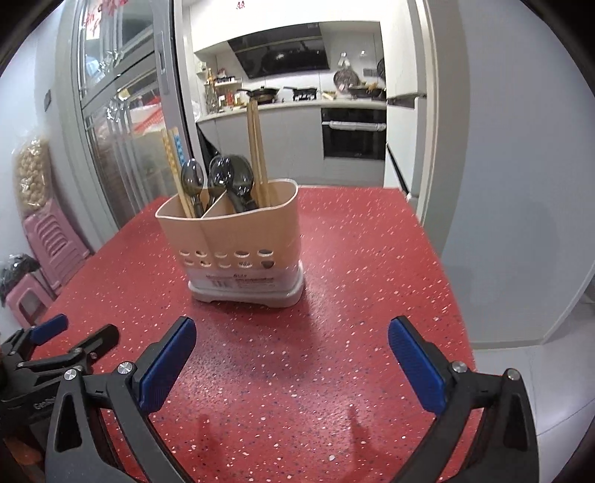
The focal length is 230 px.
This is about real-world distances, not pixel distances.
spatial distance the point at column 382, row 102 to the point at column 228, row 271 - 1.87 meters
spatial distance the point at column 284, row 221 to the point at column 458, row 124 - 0.39 meters
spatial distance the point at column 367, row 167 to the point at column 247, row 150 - 1.13 meters
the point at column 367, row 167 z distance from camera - 1.78 meters
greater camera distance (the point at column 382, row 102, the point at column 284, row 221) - the point at column 382, row 102
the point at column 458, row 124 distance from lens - 0.29 meters
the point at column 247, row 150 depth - 2.02 meters
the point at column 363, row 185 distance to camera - 1.90 meters
